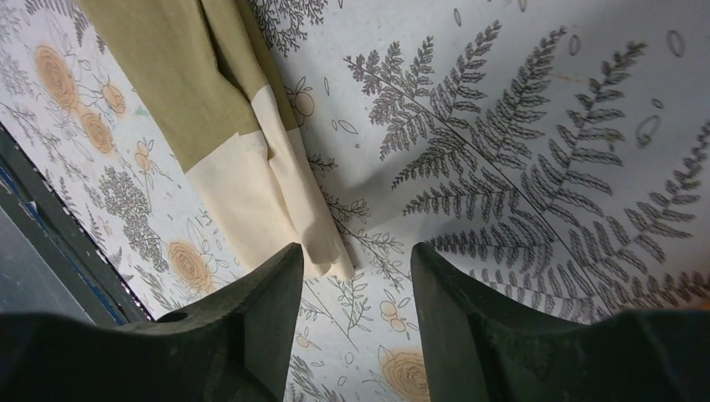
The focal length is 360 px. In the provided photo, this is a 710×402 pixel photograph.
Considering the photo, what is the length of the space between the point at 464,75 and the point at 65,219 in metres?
0.361

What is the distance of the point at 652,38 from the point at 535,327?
0.085 meters

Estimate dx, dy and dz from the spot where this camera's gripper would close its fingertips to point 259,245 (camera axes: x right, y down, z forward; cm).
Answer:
(-5.1, 0.3, 3.9)

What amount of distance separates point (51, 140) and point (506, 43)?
12.55 inches

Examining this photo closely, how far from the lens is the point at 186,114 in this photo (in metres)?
0.172

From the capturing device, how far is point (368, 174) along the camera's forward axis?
0.152 meters

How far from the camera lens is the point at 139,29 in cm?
16.0

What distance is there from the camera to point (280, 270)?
10.9 cm

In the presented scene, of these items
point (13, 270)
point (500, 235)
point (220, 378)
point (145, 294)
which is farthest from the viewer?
point (13, 270)

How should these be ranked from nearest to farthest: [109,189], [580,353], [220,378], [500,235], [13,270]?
[580,353], [220,378], [500,235], [109,189], [13,270]

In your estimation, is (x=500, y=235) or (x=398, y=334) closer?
(x=500, y=235)

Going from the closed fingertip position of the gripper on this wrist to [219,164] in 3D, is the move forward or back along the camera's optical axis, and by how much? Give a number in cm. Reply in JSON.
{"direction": "forward", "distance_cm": 2.7}

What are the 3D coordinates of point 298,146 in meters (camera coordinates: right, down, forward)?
(-0.026, -0.025, 0.156)

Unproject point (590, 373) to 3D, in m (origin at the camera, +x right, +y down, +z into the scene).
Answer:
(0.025, 0.018, 0.038)

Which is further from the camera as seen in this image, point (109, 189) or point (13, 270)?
point (13, 270)

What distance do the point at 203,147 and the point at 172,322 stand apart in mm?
124

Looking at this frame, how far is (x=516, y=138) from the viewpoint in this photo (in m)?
0.120

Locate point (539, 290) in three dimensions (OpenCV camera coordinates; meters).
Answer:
(0.070, 0.033, 0.139)

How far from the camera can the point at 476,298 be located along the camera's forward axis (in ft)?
0.283

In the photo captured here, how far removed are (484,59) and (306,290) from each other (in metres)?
0.147

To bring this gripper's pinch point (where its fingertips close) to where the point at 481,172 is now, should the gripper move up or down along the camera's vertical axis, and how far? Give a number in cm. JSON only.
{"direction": "up", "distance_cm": 3.0}

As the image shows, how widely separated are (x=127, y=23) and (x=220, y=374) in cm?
16.9

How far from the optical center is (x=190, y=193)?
0.216m

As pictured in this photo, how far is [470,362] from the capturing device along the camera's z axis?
0.220 ft

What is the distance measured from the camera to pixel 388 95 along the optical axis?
13.3cm

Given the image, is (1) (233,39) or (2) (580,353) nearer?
(2) (580,353)

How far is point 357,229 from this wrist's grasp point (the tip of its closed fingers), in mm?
20
